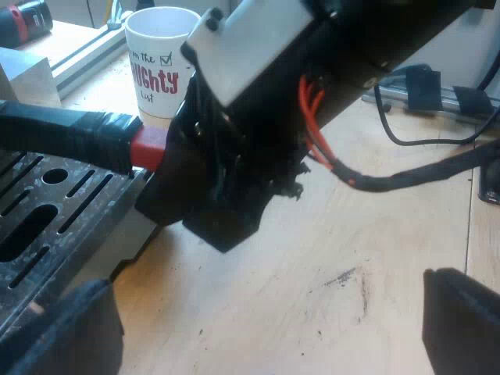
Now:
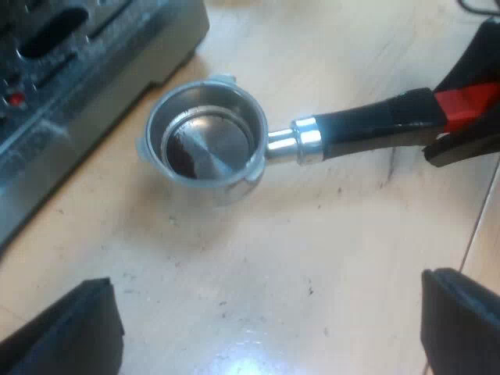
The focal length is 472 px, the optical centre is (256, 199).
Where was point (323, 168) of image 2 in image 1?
[298, 313]
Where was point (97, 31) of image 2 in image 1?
[66, 225]
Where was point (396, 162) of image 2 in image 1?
[368, 293]
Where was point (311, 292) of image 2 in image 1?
out of view
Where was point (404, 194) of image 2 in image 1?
[383, 324]
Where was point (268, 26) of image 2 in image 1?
hidden
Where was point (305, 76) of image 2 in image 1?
[266, 227]
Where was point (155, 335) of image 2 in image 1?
out of view
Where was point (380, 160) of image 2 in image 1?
[352, 294]
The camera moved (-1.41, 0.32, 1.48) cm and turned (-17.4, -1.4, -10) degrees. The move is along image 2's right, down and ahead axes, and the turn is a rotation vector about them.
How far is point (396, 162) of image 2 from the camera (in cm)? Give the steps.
Same point in image 1: (368, 293)
Lens distortion: small
Corrected for the turn = (368, 293) rotated by (17.4, 1.4, 10) degrees = (373, 168)
Parallax in x = 373 - 396 = -23 px
Pixels from centre = 373 - 256 = 117 px
Depth = (focal length × move right - pixels from centre × move ahead) / parallax = (472 × (-1.41) - 117 × 1.48) / (-23) = (-665.52 - 173.16) / (-23) = -838.68 / (-23) = 36.5 cm
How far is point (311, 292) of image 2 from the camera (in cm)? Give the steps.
Same point in image 1: out of view, so can't triangulate
Estimated depth ≈ 29.8 cm
